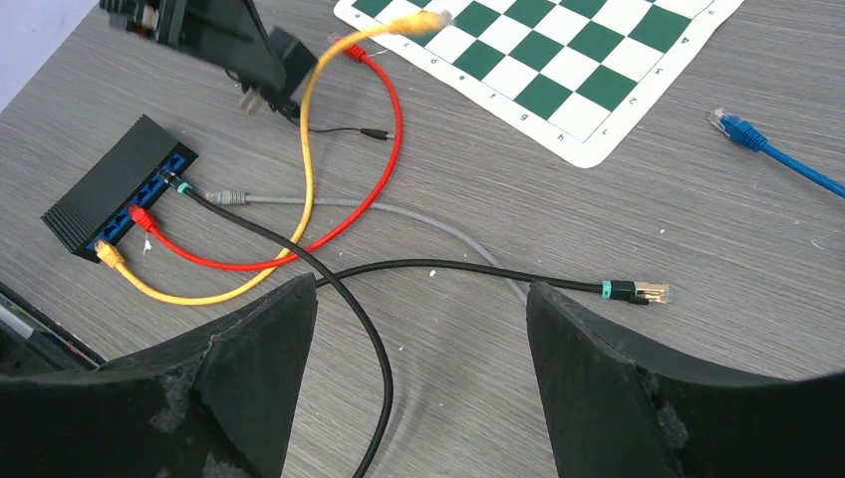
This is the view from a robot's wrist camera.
<question>Should the camera pan left to bring the red plug at (139, 214) to the centre of the shot?</question>
<answer>yes</answer>
<question>Someone sees this photo reflected in a mirror. Which half, left or right, should they look at to find the red plug at (139, 214)?</question>
<answer>right</answer>
